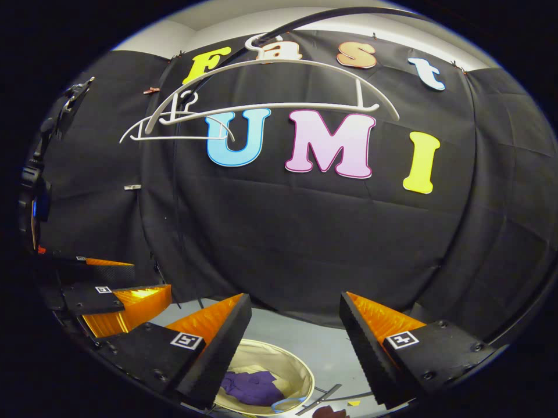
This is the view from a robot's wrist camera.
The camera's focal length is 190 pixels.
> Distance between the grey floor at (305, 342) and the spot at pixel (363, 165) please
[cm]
103.1
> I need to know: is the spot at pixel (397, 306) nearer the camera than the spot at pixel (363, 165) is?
No.
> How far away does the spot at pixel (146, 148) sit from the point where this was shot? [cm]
73.0
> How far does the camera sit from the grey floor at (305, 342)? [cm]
75.0
